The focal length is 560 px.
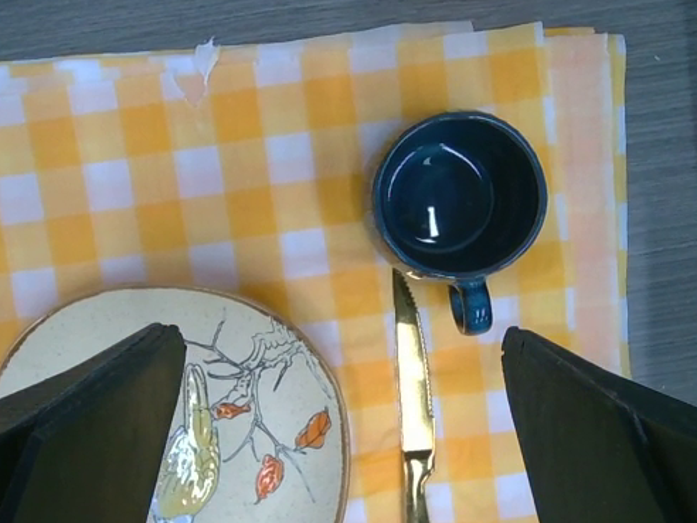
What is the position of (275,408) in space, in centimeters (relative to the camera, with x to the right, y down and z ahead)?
(-4.0, 8.1, 30.6)

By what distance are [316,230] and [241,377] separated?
0.09 meters

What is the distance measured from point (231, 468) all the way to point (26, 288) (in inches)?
5.97

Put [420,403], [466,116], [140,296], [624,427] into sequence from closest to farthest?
[624,427] < [466,116] < [140,296] < [420,403]

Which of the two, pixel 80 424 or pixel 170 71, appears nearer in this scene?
pixel 80 424

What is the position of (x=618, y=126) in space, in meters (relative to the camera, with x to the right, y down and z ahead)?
(0.146, -0.073, 0.299)

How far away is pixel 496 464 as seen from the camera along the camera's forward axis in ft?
1.03

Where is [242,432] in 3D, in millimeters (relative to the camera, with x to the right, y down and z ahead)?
(-58, 95, 307)

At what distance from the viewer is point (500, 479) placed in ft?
1.03

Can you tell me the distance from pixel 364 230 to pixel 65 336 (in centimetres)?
16.8

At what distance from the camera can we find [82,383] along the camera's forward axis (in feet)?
0.32

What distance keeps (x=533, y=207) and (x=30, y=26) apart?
0.917ft

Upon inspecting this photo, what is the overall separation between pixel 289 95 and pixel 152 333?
199 millimetres

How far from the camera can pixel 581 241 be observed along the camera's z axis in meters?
0.30

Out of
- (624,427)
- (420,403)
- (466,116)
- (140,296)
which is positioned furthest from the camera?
(420,403)

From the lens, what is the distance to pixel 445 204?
0.991ft

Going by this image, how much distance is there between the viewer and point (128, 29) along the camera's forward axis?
0.30 metres

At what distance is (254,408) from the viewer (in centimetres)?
30.6

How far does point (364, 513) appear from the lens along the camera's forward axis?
1.039 feet

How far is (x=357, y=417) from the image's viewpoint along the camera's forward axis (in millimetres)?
312

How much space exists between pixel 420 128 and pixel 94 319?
0.19m

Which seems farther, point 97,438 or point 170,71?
point 170,71
